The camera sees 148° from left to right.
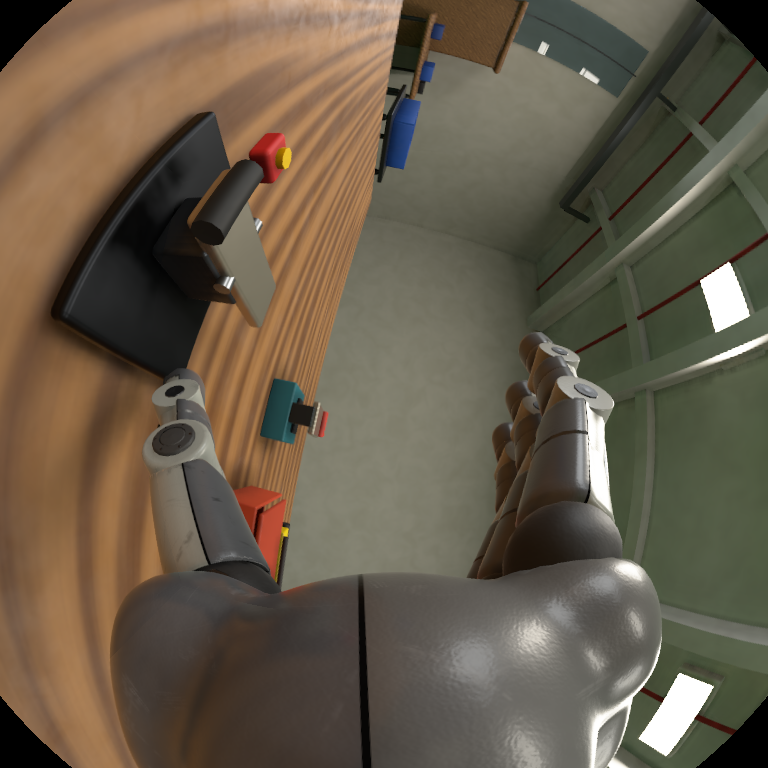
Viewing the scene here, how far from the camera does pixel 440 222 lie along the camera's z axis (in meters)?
5.910

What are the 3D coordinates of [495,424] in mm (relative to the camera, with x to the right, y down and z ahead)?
(2067, 751, 5233)

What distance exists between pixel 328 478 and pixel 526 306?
5.422 meters

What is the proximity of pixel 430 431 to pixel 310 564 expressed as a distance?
309.1 cm

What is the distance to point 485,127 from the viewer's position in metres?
3.420

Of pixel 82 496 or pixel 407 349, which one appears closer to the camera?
pixel 82 496

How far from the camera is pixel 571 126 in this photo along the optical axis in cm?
281.5

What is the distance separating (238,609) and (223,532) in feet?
0.127

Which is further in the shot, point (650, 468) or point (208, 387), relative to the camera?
point (650, 468)

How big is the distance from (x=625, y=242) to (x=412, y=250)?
424.2 centimetres

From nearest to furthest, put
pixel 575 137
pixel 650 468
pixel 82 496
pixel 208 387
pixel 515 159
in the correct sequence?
pixel 82 496
pixel 208 387
pixel 650 468
pixel 575 137
pixel 515 159

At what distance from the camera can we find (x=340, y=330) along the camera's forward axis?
5.304 m

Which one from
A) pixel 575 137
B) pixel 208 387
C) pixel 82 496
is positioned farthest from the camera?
pixel 575 137

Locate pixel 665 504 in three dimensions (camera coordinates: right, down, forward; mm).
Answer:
(3228, 1382, 2124)

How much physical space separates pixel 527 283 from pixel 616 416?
13.169ft

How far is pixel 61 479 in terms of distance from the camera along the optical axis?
7.4 centimetres

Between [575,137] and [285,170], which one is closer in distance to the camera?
[285,170]

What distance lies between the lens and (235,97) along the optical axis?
119 millimetres

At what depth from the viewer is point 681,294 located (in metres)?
2.178

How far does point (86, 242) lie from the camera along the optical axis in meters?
0.069

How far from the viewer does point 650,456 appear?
2488 mm

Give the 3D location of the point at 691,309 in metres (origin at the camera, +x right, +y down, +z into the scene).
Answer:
(3.698, -0.896, 2.128)

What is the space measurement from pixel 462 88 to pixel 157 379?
5.374 metres
